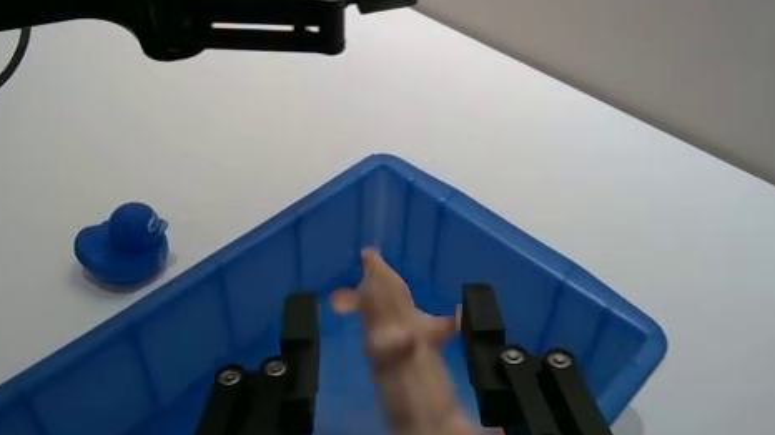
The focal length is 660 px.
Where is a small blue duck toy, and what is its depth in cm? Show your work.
Position in the image: (120, 239)
Edge pixels: (87, 273), (166, 224)
Apparent size = sqrt((166 - 87)^2 + (273 - 224)^2) = 93 px
Real size ≈ 5.2 cm
Depth = focal length * real size / apparent size = 660 * 5.2 / 93 = 36.9 cm
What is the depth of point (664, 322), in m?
0.382
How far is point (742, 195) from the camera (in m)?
0.467
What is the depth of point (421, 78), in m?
0.569
